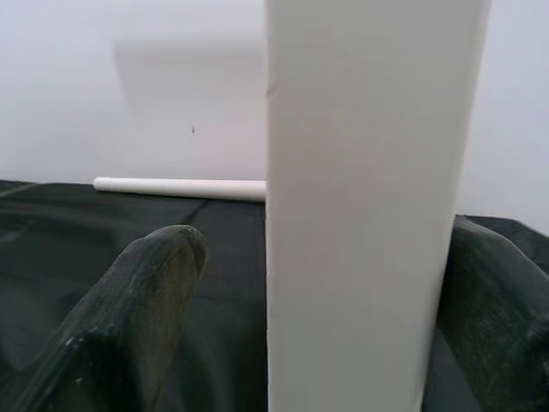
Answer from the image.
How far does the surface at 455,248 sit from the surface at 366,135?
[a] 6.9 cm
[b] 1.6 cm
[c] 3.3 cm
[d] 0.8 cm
[c]

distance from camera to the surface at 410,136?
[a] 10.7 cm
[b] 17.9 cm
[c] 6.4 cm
[c]

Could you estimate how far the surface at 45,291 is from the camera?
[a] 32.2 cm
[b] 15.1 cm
[a]

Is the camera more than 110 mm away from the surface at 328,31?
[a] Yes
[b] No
[b]

